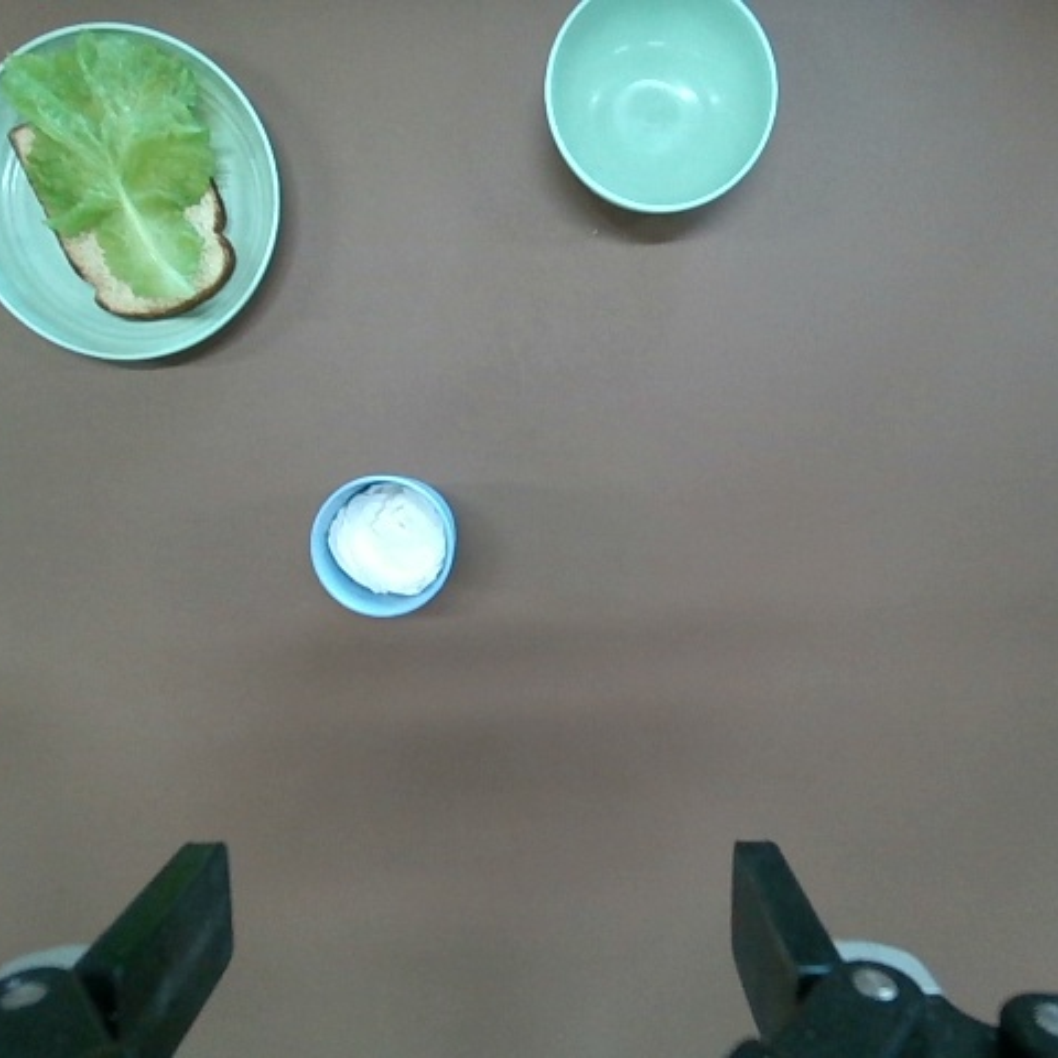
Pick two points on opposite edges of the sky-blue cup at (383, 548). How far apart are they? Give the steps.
Real size ≈ 8.7 cm
Edge pixels: (383, 474), (383, 616)
Size in pixels = 616 − 474 = 142 px
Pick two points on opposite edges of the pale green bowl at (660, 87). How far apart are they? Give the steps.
Real size ≈ 13.4 cm
Edge pixels: (547, 106), (774, 106)
Size in pixels = 774 − 547 = 227 px
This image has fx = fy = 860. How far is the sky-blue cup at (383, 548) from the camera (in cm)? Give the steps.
Depth = focal length × real size ÷ size in pixels = 860 × 8.7 ÷ 142 = 52.7 cm
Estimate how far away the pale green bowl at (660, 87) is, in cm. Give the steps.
Depth = focal length × real size ÷ size in pixels = 860 × 13.4 ÷ 227 = 50.8 cm
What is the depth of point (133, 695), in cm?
58.9
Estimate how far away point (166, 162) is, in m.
0.514
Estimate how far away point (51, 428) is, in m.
0.564
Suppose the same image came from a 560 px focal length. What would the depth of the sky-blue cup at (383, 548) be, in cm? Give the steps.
Depth = focal length × real size ÷ size in pixels = 560 × 8.7 ÷ 142 = 34.3 cm
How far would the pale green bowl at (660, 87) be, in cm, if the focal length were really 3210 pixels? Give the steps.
Depth = focal length × real size ÷ size in pixels = 3210 × 13.4 ÷ 227 = 189.5 cm
